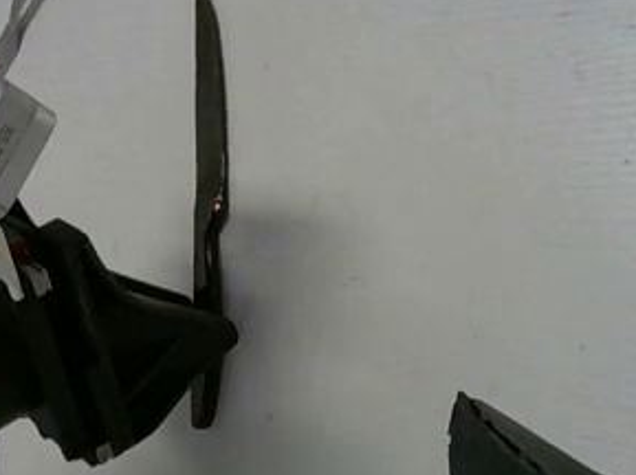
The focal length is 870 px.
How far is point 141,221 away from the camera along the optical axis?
454mm

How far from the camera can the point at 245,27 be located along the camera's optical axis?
16.29 inches

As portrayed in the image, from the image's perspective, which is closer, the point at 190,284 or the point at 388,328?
the point at 388,328

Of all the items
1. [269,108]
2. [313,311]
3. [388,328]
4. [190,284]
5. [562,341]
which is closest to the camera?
[562,341]

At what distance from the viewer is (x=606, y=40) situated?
29.8 cm

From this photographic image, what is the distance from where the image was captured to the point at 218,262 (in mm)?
413

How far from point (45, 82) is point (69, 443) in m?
0.275

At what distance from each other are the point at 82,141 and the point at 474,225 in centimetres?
26.5

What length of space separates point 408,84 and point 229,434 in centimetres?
17.8

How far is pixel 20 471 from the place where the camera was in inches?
20.49

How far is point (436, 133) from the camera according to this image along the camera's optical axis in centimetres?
33.8

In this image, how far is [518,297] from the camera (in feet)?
1.015

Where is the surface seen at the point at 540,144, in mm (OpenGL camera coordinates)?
(77, 32, -310)

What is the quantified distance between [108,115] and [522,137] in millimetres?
253

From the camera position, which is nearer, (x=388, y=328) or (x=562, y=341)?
(x=562, y=341)

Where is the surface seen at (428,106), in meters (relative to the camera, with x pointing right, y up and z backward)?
(0.042, 0.050, -0.342)

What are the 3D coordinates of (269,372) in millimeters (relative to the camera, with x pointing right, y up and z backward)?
(-22, -61, -385)

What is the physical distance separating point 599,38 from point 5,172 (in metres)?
0.203

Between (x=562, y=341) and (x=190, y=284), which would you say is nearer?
(x=562, y=341)

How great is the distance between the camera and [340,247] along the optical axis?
36.5 centimetres

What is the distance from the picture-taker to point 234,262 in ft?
1.332

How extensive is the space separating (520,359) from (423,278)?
2.00 inches

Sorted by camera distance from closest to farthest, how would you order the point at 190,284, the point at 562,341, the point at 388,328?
the point at 562,341
the point at 388,328
the point at 190,284
